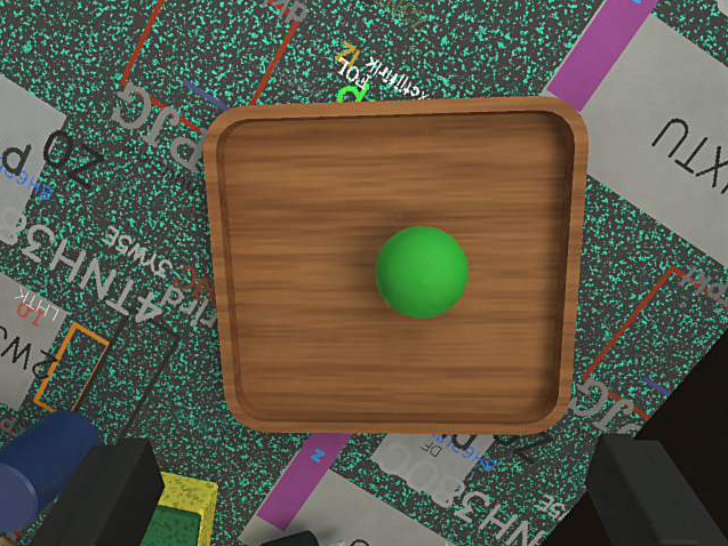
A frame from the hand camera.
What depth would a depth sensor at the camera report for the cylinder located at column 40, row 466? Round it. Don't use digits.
twenty-three centimetres
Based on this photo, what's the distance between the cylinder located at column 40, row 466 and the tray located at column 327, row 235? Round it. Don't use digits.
eighteen centimetres
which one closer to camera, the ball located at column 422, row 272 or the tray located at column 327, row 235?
the ball
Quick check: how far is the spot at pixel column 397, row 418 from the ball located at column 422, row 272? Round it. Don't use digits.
nine centimetres
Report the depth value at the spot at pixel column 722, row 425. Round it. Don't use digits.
forty-nine centimetres
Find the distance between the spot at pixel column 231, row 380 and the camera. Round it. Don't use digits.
twenty-five centimetres
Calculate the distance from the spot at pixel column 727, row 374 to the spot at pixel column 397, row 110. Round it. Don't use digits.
fifty-three centimetres
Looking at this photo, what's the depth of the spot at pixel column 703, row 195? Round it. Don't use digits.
twenty-three centimetres
